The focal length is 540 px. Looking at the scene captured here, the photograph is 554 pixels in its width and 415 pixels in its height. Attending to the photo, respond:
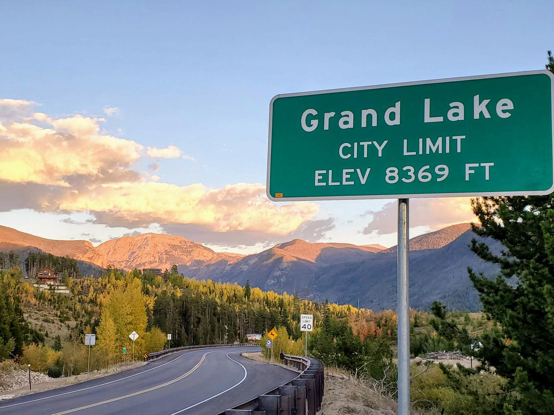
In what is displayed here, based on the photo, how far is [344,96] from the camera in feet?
10.9

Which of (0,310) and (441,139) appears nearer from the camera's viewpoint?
(441,139)

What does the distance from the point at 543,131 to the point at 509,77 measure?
361mm

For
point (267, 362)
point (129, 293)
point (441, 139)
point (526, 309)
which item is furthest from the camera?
point (129, 293)

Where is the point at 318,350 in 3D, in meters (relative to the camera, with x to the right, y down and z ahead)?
(2.51, 8.68, 32.56)

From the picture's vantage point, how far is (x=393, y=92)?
3.23 meters

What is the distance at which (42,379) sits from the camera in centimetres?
3394

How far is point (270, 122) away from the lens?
3.47 metres

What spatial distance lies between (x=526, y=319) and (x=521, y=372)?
5.74 feet

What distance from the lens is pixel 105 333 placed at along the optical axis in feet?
215

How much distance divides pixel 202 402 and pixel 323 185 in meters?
19.3

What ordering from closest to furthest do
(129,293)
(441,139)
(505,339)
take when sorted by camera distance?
(441,139) → (505,339) → (129,293)

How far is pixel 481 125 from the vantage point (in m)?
3.01

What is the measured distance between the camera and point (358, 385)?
57.9 ft

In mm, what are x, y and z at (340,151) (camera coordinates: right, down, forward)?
(385, -340, 3248)

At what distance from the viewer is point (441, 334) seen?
1356 centimetres

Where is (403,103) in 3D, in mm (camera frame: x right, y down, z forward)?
(752, -620, 3195)

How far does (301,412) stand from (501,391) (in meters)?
8.47

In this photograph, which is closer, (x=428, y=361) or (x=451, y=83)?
(x=451, y=83)

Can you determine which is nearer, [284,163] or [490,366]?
[284,163]

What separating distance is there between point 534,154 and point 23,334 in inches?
2899

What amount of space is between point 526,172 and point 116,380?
3022 centimetres

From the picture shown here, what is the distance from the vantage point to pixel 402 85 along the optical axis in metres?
3.19
